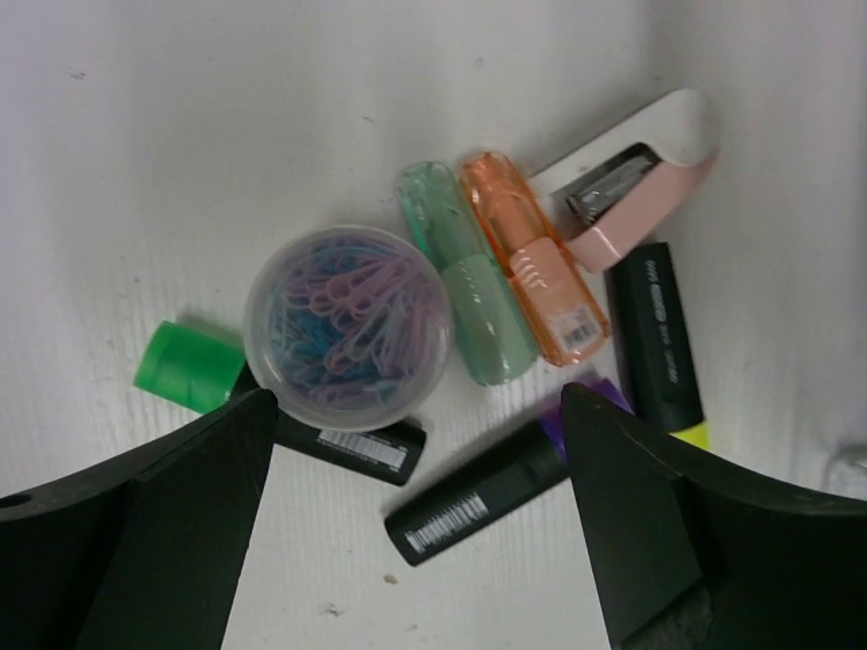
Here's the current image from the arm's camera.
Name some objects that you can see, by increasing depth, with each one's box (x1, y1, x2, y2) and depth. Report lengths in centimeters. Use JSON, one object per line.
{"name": "clear plastic object", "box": [244, 226, 452, 432], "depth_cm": 16.0}
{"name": "pink white stapler", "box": [530, 89, 719, 272], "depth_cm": 18.3}
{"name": "black marker", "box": [134, 321, 427, 485], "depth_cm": 18.3}
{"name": "green highlighter", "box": [396, 162, 538, 386], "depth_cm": 19.5}
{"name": "orange highlighter", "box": [461, 152, 610, 367], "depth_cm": 19.7}
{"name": "black marker", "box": [610, 242, 709, 450], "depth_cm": 20.1}
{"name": "black marker", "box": [385, 379, 631, 566], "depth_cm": 20.3}

